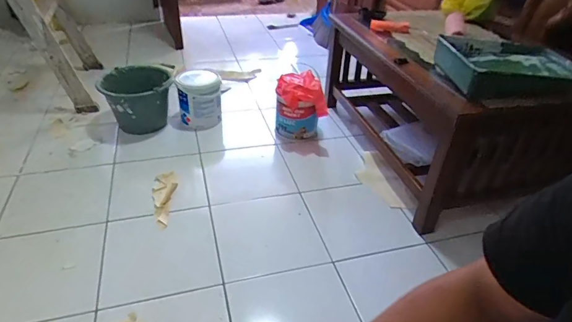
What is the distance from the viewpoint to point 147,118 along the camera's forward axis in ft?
4.780

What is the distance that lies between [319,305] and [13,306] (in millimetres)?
724

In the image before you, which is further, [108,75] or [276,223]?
[108,75]

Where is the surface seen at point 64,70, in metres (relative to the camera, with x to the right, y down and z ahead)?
(-0.864, -0.353, 1.500)

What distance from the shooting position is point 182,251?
3.622 ft

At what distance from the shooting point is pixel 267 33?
241.4 cm

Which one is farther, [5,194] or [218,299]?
[5,194]

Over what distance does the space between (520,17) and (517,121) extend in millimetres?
657

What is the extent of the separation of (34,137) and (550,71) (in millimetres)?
1733

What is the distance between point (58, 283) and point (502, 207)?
1.242 metres

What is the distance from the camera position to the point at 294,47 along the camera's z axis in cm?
248.5

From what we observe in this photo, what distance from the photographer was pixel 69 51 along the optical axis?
1868 mm

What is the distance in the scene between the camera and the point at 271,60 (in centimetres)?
236.1

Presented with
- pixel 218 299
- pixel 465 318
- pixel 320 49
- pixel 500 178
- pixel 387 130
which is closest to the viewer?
pixel 465 318

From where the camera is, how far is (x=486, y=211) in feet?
3.753

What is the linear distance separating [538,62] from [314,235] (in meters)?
0.799

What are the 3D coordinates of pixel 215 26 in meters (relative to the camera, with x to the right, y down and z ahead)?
(-0.458, -0.870, 2.489)

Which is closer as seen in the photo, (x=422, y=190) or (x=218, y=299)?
(x=218, y=299)

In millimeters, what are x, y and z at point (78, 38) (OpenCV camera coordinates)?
(-992, -585, 1844)

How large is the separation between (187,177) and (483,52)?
104.7 centimetres

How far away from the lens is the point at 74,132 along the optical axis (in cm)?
149.2

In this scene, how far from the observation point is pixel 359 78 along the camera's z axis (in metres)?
1.659

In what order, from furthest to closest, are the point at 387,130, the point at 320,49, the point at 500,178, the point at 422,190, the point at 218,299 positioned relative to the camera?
the point at 320,49, the point at 387,130, the point at 500,178, the point at 422,190, the point at 218,299
